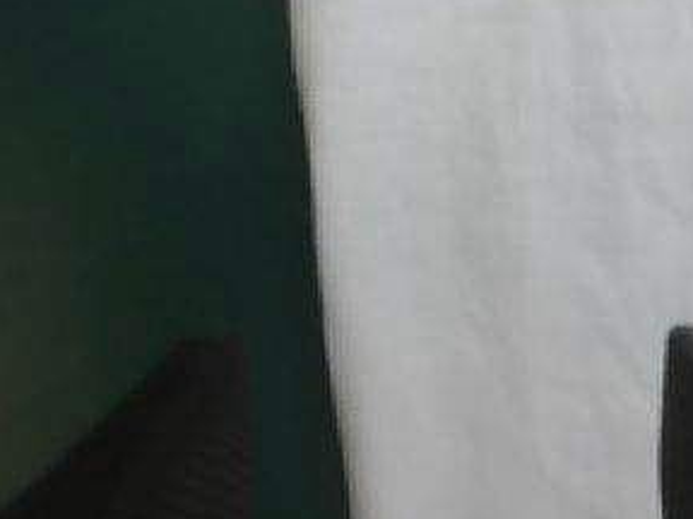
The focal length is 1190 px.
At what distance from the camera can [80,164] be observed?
0.690 ft

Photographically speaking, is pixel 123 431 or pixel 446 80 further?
pixel 446 80

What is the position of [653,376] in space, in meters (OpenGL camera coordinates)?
(0.051, -0.019, -0.198)

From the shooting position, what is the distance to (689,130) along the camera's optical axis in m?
0.192

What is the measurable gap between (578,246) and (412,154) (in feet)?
0.104

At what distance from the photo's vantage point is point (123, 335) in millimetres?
213

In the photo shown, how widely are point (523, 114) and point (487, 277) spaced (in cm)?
2.8

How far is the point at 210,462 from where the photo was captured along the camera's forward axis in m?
0.107

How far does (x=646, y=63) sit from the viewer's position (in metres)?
0.192

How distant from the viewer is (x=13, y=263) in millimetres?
213

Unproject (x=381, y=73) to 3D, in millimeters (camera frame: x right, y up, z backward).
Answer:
(6, 31, -195)

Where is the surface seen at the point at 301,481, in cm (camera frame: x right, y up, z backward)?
(-0.7, -3.8, -21.4)

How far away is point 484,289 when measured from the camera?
0.648 ft

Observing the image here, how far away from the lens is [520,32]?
0.639 feet

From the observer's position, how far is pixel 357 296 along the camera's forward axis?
7.63 inches

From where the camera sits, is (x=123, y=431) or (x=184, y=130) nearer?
(x=123, y=431)

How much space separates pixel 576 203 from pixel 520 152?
1.3 centimetres

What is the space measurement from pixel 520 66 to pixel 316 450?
76mm
